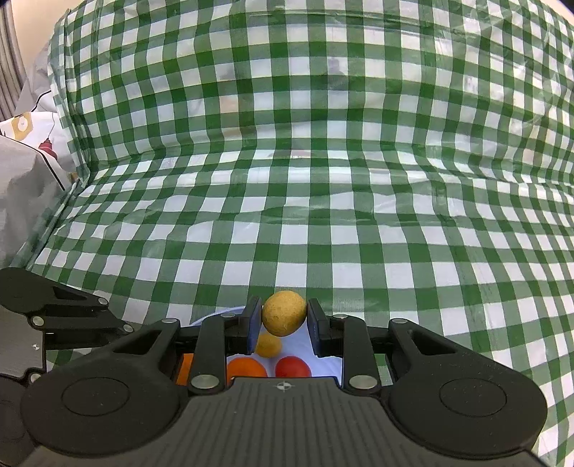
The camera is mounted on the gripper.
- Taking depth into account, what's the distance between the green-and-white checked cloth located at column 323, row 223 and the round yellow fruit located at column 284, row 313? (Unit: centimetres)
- Roughly 21.7 cm in a straight line.
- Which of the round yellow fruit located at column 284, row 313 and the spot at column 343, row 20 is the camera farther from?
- the spot at column 343, row 20
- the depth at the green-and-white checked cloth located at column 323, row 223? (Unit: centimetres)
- Estimated at 33.5 cm.
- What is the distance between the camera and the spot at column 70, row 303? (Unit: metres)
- Roughly 0.122 m.
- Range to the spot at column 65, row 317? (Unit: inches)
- About 4.4 in from the camera.
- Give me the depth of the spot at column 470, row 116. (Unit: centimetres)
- It's 35.7 cm away.
